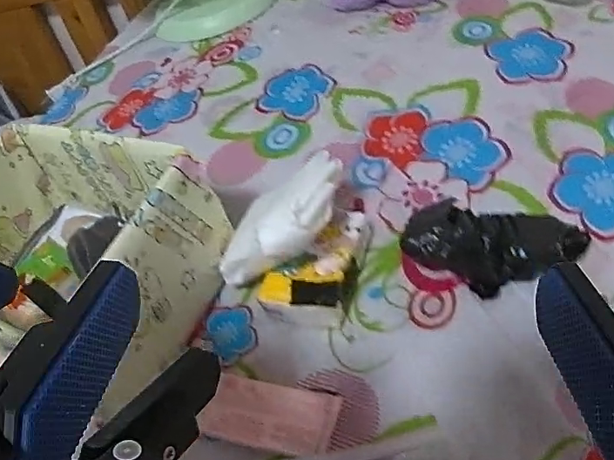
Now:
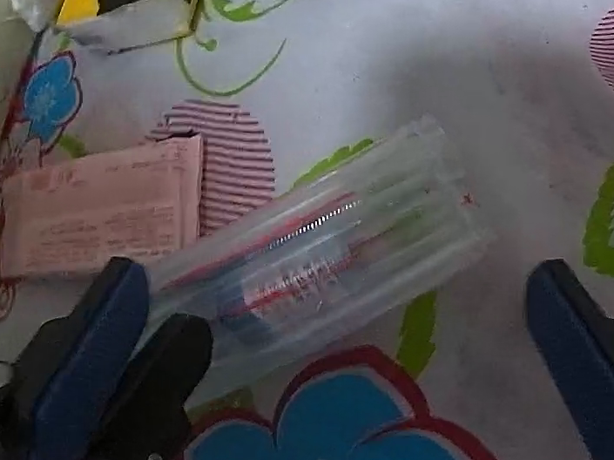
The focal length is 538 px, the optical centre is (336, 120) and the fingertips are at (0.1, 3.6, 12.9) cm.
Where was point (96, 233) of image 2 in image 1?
[262, 427]
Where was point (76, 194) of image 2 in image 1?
[254, 401]
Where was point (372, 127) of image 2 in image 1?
[435, 411]
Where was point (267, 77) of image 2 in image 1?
[383, 369]
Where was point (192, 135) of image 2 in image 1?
[336, 395]
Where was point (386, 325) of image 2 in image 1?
out of view
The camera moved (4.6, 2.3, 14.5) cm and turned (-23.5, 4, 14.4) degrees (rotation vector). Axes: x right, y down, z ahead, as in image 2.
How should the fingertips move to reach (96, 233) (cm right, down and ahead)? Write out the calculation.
In image 1: (262, 427)
Lens distortion: too large to triangulate
Depth ≈ 15.5 cm
Right of the camera ≈ -7.6 cm
Down from the camera ≈ 3.5 cm
From the fingertips = (right, down, depth) - fingertips = (-7.6, 3.5, 15.5) - (0.1, 3.6, 12.9) = (-7.7, -0.1, 2.6) cm
Between the fingers? no
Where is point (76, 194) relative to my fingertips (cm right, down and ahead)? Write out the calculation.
In image 1: (254, 401)
Lens distortion: too large to triangulate
Depth ≈ 16.2 cm
Right of the camera ≈ -8.6 cm
Down from the camera ≈ 2.4 cm
From the fingertips = (right, down, depth) - fingertips = (-8.6, 2.4, 16.2) - (0.1, 3.6, 12.9) = (-8.7, -1.2, 3.3) cm
Between the fingers? no
